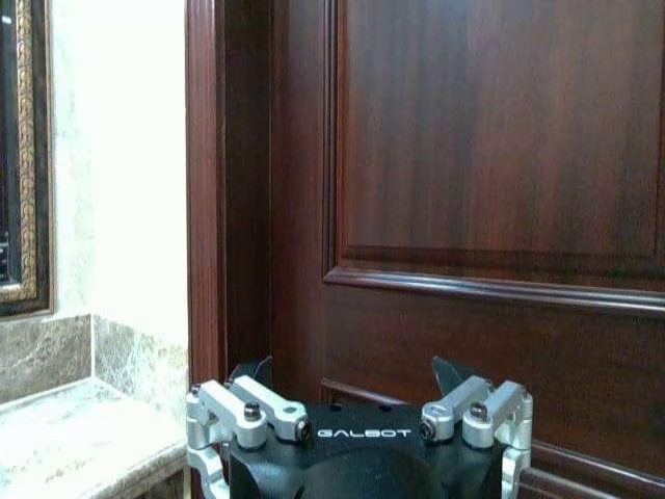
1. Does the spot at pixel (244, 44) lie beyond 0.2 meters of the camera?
Yes
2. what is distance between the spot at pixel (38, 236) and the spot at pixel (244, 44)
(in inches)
20.1 inches
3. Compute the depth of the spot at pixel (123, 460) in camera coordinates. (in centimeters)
50.8 centimeters
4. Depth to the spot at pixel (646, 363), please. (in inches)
13.1 inches
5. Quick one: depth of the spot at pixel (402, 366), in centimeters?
47.6 centimeters
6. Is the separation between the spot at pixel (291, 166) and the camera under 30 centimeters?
No
